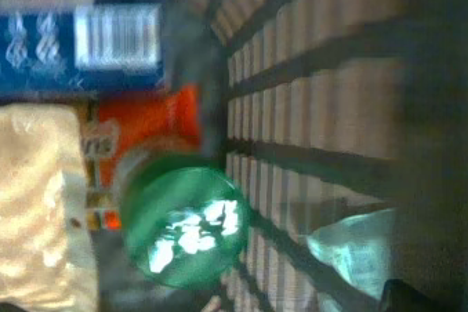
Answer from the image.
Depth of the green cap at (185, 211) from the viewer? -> 21.1 centimeters.
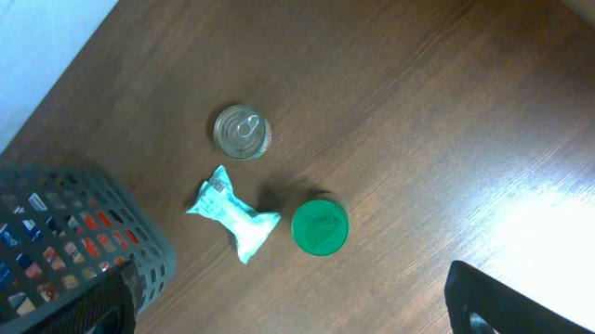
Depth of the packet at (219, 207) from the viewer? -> 41.5 centimeters.
